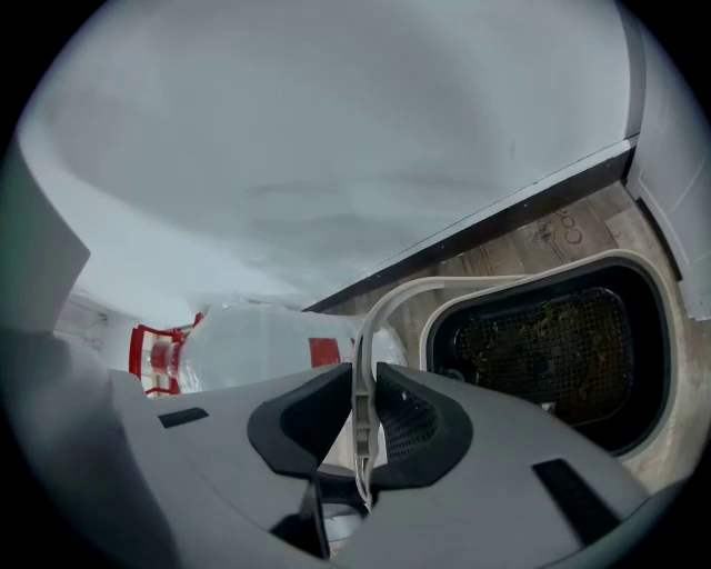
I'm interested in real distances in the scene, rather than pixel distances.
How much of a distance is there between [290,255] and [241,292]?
295 millimetres

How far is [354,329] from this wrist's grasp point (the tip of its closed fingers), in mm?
244

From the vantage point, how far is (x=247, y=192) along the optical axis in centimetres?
18.1

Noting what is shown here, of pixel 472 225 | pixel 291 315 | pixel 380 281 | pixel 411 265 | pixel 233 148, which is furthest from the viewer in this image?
pixel 380 281

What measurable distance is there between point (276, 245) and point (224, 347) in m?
0.192

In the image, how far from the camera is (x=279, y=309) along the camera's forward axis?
28.7 centimetres

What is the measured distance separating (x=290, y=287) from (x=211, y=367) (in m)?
0.307

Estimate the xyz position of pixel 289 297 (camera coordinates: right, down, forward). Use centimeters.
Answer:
(-23.3, 4.8, 53.0)

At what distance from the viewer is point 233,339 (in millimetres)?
208

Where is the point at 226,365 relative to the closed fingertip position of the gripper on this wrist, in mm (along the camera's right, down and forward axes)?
(-179, 61, 77)

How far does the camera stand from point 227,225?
0.225 metres

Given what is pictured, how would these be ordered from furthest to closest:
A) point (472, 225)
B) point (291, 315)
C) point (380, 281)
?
point (380, 281) > point (291, 315) > point (472, 225)

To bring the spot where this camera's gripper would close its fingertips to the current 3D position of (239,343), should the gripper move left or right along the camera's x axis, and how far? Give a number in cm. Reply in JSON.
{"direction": "left", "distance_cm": 17.0}

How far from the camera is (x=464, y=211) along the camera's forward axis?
0.745 feet

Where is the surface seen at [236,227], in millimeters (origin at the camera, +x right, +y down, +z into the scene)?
(-204, -91, 233)

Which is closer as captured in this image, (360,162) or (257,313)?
(360,162)

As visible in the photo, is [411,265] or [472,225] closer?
[472,225]

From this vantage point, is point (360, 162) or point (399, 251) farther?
point (399, 251)

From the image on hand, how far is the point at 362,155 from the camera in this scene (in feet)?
0.508

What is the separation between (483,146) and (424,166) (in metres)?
0.073

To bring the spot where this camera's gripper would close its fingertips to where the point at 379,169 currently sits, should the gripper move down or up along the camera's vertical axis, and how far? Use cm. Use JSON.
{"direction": "up", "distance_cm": 18.3}

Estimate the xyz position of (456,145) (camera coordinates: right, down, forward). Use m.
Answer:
(0.103, -0.148, 0.136)

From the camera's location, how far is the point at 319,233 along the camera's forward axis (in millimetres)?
273

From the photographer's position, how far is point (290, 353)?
0.237 m

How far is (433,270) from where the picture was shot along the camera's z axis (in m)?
0.362

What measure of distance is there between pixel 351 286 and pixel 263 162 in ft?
1.172

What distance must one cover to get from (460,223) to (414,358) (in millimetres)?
299
